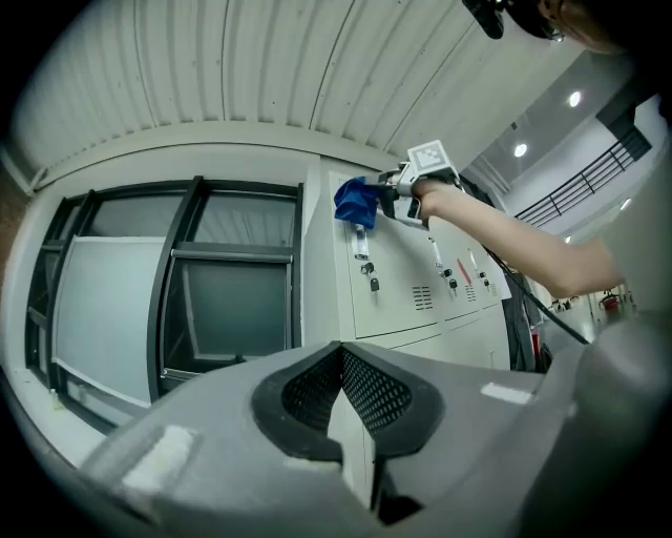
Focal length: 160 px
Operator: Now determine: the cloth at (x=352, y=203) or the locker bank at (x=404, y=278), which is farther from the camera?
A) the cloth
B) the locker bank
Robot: B)
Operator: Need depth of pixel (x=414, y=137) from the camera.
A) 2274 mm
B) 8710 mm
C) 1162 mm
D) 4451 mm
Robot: C)
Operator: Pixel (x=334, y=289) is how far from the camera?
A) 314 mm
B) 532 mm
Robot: A)
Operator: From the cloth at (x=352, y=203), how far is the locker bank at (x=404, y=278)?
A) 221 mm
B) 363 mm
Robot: A)
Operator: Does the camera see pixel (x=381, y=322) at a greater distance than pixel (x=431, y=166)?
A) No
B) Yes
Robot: B)
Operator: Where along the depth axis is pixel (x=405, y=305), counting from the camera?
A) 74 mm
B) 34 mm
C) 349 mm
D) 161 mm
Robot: C)
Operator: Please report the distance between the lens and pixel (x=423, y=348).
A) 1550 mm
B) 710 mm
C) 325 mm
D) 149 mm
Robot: C)
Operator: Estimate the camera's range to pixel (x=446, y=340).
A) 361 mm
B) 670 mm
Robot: A)
